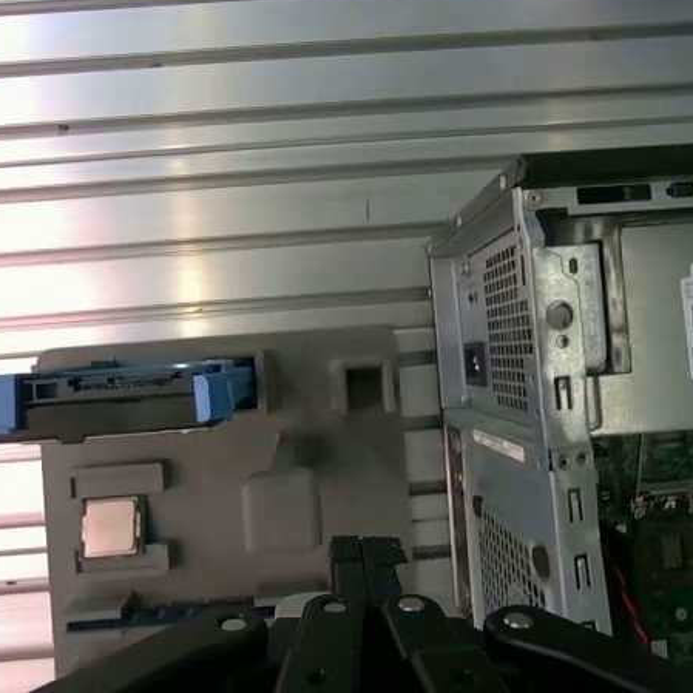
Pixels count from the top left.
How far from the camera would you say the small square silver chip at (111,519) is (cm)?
Around 35.5 cm.
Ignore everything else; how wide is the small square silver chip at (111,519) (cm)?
Around 3.4 cm.
